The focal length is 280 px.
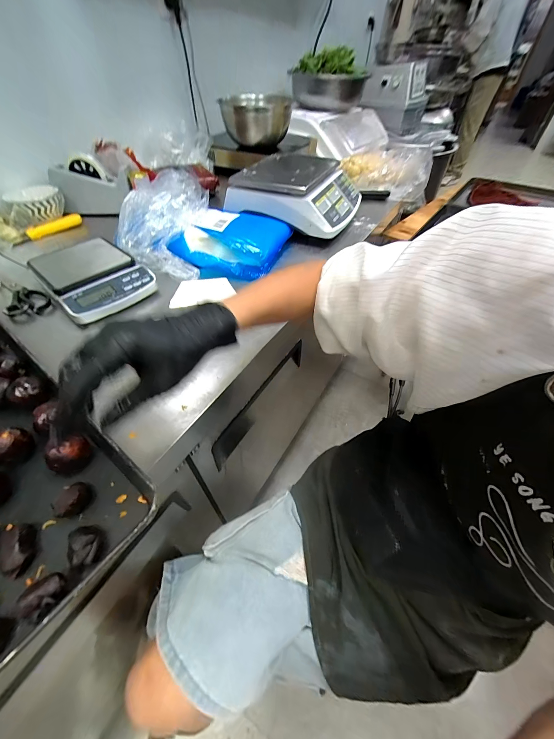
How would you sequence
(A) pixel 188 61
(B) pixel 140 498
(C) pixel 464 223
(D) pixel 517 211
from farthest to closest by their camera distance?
(A) pixel 188 61
(B) pixel 140 498
(C) pixel 464 223
(D) pixel 517 211

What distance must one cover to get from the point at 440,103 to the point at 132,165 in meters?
1.68

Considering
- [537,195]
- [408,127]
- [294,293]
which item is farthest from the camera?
[408,127]

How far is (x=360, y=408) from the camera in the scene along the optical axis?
47.65 inches

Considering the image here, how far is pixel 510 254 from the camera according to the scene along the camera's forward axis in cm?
19.8

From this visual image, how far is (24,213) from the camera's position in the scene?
0.66m

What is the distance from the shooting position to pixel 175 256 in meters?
0.55

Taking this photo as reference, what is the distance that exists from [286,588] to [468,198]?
1331 mm

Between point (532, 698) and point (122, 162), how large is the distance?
1.69m

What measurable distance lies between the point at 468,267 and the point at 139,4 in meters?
1.17

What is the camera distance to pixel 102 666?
0.66 meters

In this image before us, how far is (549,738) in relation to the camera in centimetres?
27.7

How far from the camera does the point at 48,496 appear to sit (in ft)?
0.97

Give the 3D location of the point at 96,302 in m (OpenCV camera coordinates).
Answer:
(-0.309, -0.115, 0.480)

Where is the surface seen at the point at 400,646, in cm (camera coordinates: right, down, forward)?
(16.0, 35.9, 36.3)

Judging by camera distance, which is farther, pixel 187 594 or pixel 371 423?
pixel 371 423

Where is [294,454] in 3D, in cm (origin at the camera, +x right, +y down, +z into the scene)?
(7.1, 34.6, 113.7)

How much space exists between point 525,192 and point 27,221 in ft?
5.32

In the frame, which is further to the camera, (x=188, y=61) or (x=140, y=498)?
(x=188, y=61)

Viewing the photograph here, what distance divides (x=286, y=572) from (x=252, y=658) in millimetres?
94

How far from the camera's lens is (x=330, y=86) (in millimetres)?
1043

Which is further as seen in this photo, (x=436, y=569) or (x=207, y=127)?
(x=207, y=127)

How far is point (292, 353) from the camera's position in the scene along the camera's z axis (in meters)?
0.64
